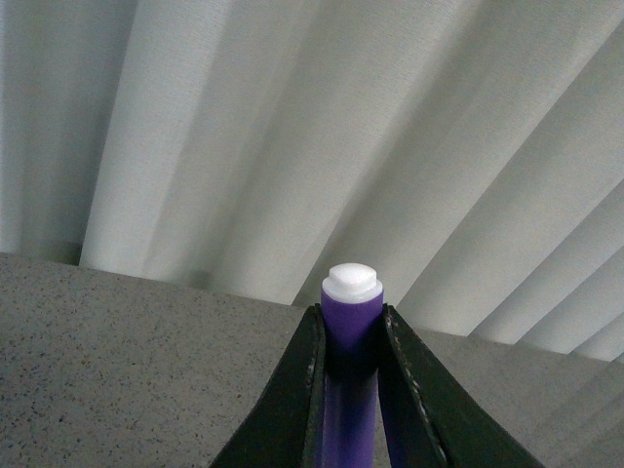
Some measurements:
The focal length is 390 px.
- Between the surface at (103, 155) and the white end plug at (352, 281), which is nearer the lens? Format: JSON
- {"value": "white end plug at (352, 281)"}
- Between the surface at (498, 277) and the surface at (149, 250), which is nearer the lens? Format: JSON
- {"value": "surface at (149, 250)"}
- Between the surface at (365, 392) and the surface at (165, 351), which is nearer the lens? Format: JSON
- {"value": "surface at (365, 392)"}
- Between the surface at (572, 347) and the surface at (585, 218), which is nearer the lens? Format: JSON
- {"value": "surface at (585, 218)"}
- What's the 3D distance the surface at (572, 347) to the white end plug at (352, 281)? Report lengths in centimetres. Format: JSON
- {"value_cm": 77.2}
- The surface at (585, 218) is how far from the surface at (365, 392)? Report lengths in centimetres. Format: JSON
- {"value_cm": 53.9}
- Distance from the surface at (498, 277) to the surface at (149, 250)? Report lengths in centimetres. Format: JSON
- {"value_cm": 43.4}
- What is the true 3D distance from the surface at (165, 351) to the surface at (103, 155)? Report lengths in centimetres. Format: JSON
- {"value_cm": 17.6}
